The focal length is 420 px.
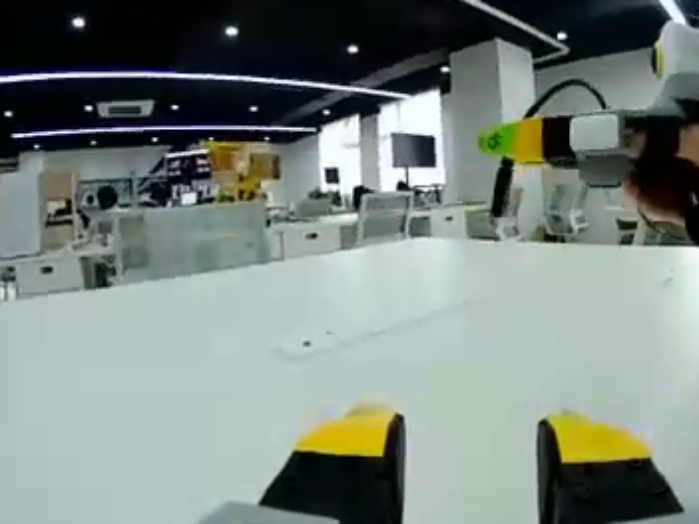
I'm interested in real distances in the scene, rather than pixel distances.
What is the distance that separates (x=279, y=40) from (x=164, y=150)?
314.0cm

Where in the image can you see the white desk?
(72, 421)

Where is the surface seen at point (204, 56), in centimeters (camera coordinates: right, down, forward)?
(-188.7, -232.5, 442.7)

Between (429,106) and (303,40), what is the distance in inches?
80.09

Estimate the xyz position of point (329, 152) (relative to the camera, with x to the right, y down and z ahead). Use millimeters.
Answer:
(-313, -1523, 5826)

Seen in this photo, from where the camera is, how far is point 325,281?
29.15 inches

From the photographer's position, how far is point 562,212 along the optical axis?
4.127 meters

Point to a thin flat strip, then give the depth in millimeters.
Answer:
(373, 323), 482 millimeters

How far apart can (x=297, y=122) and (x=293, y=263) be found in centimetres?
531.2

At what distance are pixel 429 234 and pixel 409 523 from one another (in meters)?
3.031

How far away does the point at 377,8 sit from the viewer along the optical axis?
11.859ft

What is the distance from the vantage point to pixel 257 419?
0.954ft

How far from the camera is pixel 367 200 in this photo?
8.870 feet

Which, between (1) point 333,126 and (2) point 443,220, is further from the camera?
(1) point 333,126

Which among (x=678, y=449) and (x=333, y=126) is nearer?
(x=678, y=449)

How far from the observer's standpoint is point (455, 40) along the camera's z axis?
4.348 m

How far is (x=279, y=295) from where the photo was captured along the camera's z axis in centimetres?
66.3

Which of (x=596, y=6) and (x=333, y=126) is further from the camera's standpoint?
(x=333, y=126)

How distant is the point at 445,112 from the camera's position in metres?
5.334
